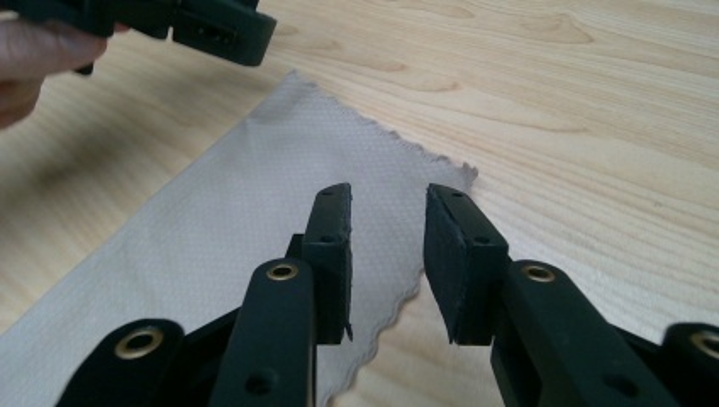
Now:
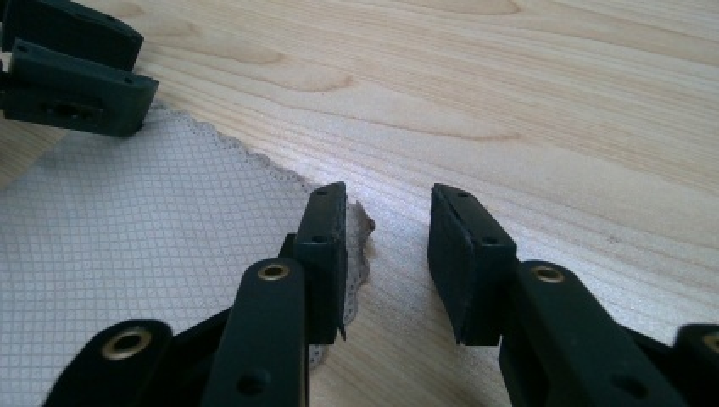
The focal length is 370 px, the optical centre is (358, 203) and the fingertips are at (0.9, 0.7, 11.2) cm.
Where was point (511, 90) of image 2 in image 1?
[582, 98]
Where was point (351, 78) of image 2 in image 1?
[457, 84]
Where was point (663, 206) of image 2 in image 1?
[701, 184]
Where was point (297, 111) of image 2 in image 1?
[416, 104]
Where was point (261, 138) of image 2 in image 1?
[390, 120]
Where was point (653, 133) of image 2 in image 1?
[698, 133]
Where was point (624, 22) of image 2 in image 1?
[682, 52]
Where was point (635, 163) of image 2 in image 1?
[680, 154]
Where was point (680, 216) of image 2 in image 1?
[714, 192]
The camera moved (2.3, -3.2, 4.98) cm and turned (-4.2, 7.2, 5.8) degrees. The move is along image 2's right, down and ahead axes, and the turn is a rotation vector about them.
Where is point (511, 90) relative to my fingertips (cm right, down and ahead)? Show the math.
Match in image 1: (582, 98)
Lens distortion: small
Without the rotation = (582, 98) rotated by (4.2, -7.2, -5.8) degrees = (515, 57)
Disparity in y = 57 - 90 = -33 px
Pixels from centre = 57 - 203 = -146 px
Depth = (focal length * move down - pixels from centre * move ahead) / disparity = (370 * (-3.2) - (-146) * 4.98) / (-33) = (-1184 - (-727.08)) / (-33) = -456.92 / (-33) = 13.8 cm
Right of the camera = (x - centre x) * depth / focal length = (511 - 358) * 13.8 / 370 = 5.7 cm
Down from the camera = (y - centre y) * depth / focal length = (90 - 203) * 13.8 / 370 = -4.2 cm
Offset = (right, down, depth) - fingertips = (5.7, -4.2, 13.8) - (0.9, 0.7, 11.2) = (4.8, -4.9, 2.6) cm
Between the fingers? no
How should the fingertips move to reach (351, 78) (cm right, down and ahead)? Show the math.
Match in image 1: (457, 84)
Lens distortion: small
Without the rotation = (457, 84) rotated by (4.2, -7.2, -5.8) degrees = (397, 49)
Disparity in x = 397 - 351 = 46 px
Pixels from centre = 397 - 358 = 39 px
Depth = (focal length * move right - pixels from centre * move ahead) / disparity = (370 * 2.3 - 39 * 4.98) / 46 = (851 - 194.22) / 46 = 656.78 / 46 = 14.3 cm
Right of the camera = (x - centre x) * depth / focal length = (351 - 358) * 14.3 / 370 = -0.3 cm
Down from the camera = (y - centre y) * depth / focal length = (78 - 203) * 14.3 / 370 = -4.8 cm
Offset = (right, down, depth) - fingertips = (-0.3, -4.8, 14.3) - (0.9, 0.7, 11.2) = (-1.2, -5.5, 3.1) cm
Between the fingers? no
